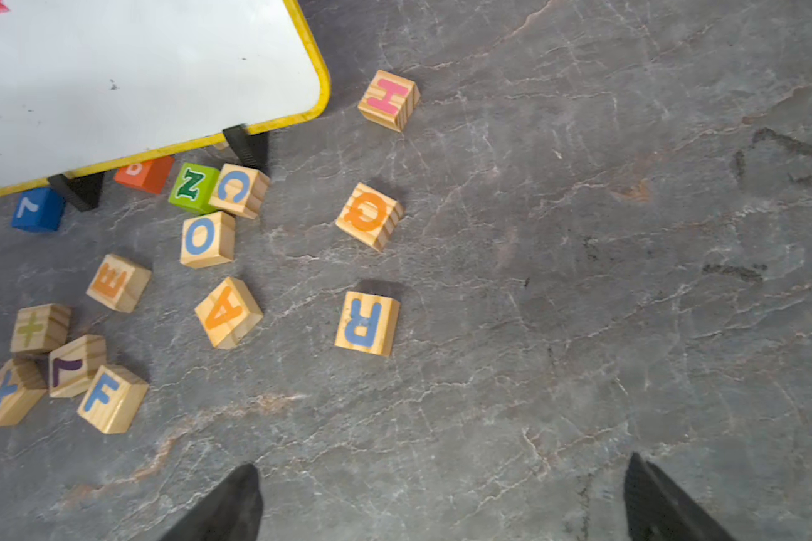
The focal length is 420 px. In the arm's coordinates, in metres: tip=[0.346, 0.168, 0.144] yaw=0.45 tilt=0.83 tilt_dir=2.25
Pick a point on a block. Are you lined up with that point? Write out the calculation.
Block: at (118, 284)
Where the gripper would land if lowered straight down: (507, 446)
Gap right in the image ≈ -0.256 m
Gap up in the image ≈ 0.089 m
Image right, in the arm's axes = (cos(yaw), sin(yaw)) = (cos(0.45), sin(0.45)) = (0.900, 0.435)
Image up, in the arm's axes = (-sin(yaw), cos(yaw)) = (-0.435, 0.900)
Move = gap right × image right + gap up × image up = -0.256 × (0.900, 0.435) + 0.089 × (-0.435, 0.900) = (-0.269, -0.031) m
Goal = tip + move = (0.346, 0.168) + (-0.269, -0.031) = (0.077, 0.137) m
Length of the move = √((-0.269)² + (-0.031)²) = 0.271 m
Lined up (within 0.02 m)? 0.271 ≥ 0.02, so no
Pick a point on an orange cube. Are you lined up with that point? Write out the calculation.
Orange cube: at (147, 174)
Where the gripper would land if lowered straight down: (507, 446)
Gap right in the image ≈ -0.251 m
Gap up in the image ≈ 0.166 m
Image right, in the arm's axes = (cos(yaw), sin(yaw)) = (cos(0.45), sin(0.45)) = (0.900, 0.435)
Image up, in the arm's axes = (-sin(yaw), cos(yaw)) = (-0.435, 0.900)
Move = gap right × image right + gap up × image up = -0.251 × (0.900, 0.435) + 0.166 × (-0.435, 0.900) = (-0.298, 0.040) m
Goal = tip + move = (0.346, 0.168) + (-0.298, 0.040) = (0.048, 0.208) m
Length of the move = √((-0.298)² + 0.040²) = 0.301 m
Lined up (within 0.02 m)? 0.301 ≥ 0.02, so no
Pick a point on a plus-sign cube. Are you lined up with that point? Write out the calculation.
Plus-sign cube: at (39, 331)
Where the gripper would land if lowered straight down: (507, 446)
Gap right in the image ≈ -0.316 m
Gap up in the image ≈ 0.061 m
Image right, in the arm's axes = (cos(yaw), sin(yaw)) = (cos(0.45), sin(0.45)) = (0.900, 0.435)
Image up, in the arm's axes = (-sin(yaw), cos(yaw)) = (-0.435, 0.900)
Move = gap right × image right + gap up × image up = -0.316 × (0.900, 0.435) + 0.061 × (-0.435, 0.900) = (-0.311, -0.083) m
Goal = tip + move = (0.346, 0.168) + (-0.311, -0.083) = (0.035, 0.085) m
Length of the move = √((-0.311)² + (-0.083)²) = 0.322 m
Lined up (within 0.02 m)? 0.322 ≥ 0.02, so no
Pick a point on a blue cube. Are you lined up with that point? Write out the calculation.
Blue cube: at (39, 210)
Where the gripper would land if lowered straight down: (507, 446)
Gap right in the image ≈ -0.345 m
Gap up in the image ≈ 0.147 m
Image right, in the arm's axes = (cos(yaw), sin(yaw)) = (cos(0.45), sin(0.45)) = (0.900, 0.435)
Image up, in the arm's axes = (-sin(yaw), cos(yaw)) = (-0.435, 0.900)
Move = gap right × image right + gap up × image up = -0.345 × (0.900, 0.435) + 0.147 × (-0.435, 0.900) = (-0.374, -0.018) m
Goal = tip + move = (0.346, 0.168) + (-0.374, -0.018) = (-0.028, 0.150) m
Length of the move = √((-0.374)² + (-0.018)²) = 0.374 m
Lined up (within 0.02 m)? 0.374 ≥ 0.02, so no
